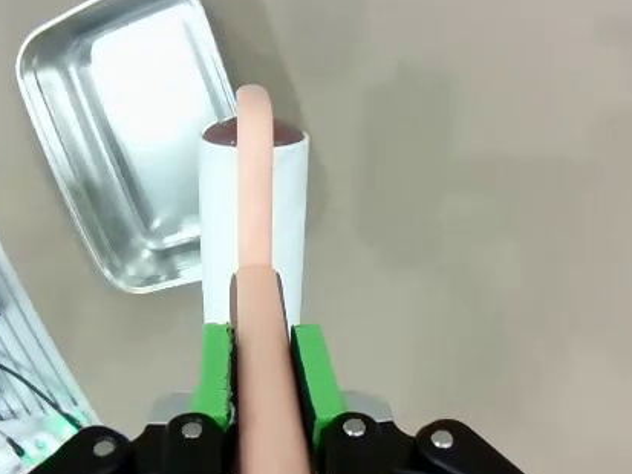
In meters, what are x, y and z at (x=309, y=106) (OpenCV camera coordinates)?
(-0.003, -0.086, 0.359)

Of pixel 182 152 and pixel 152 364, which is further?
pixel 152 364

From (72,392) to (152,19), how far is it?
51.3 centimetres

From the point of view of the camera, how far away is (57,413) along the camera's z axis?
66.4 centimetres

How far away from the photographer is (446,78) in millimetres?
347

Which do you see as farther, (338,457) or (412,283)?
(412,283)

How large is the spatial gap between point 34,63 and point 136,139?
0.092 meters

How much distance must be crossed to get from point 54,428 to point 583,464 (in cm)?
65.0

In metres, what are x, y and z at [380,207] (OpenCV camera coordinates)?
(0.045, -0.021, 0.383)

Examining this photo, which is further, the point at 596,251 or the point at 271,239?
the point at 596,251

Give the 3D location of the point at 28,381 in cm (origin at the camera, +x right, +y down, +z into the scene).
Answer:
(-37.8, 19.5, 65.1)

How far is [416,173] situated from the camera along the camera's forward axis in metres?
0.372

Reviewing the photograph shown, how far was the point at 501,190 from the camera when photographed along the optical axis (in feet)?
1.222

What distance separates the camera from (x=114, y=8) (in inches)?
12.26

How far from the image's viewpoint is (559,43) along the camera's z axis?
0.332m

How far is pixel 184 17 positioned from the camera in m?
0.340

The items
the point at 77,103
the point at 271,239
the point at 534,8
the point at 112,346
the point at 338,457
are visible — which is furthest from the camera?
the point at 112,346

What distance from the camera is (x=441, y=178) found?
37.2 cm

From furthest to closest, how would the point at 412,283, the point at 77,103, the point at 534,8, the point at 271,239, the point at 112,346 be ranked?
the point at 112,346 → the point at 412,283 → the point at 77,103 → the point at 534,8 → the point at 271,239

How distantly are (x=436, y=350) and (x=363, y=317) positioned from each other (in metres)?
0.066

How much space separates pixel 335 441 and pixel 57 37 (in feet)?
1.041

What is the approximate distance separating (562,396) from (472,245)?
172 millimetres

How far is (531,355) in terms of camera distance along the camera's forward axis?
1.379ft
